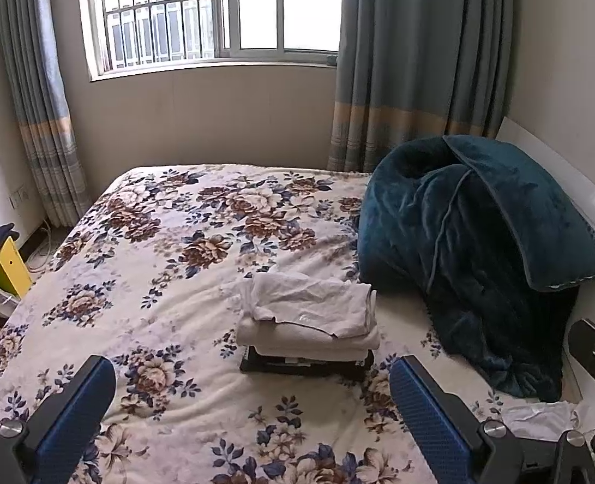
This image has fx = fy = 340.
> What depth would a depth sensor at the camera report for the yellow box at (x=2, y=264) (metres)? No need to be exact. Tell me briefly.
1.07 m, roughly.
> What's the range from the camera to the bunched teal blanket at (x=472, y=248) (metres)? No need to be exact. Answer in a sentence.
The bunched teal blanket at (x=472, y=248) sits about 0.83 m away.
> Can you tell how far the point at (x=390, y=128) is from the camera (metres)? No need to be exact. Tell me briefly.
Roughly 1.46 m.
